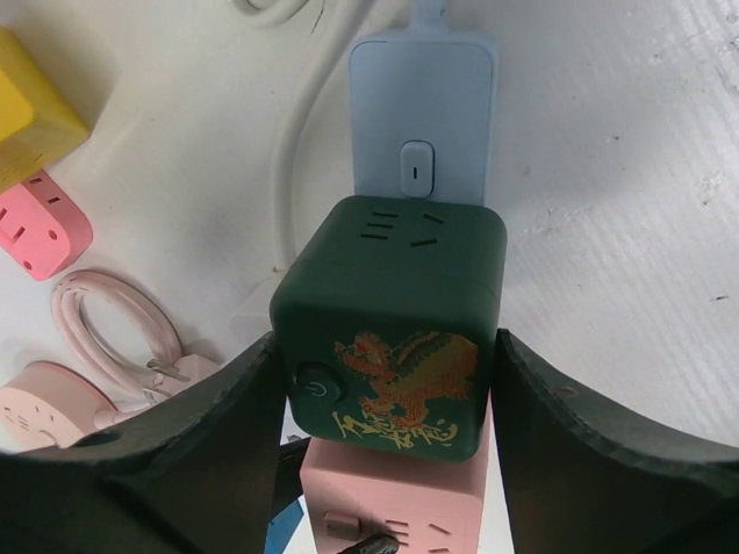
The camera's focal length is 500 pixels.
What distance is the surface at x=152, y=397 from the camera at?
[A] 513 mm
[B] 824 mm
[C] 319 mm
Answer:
C
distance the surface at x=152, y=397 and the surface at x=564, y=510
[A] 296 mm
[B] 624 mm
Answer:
A
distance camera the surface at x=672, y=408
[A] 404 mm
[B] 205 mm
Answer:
B
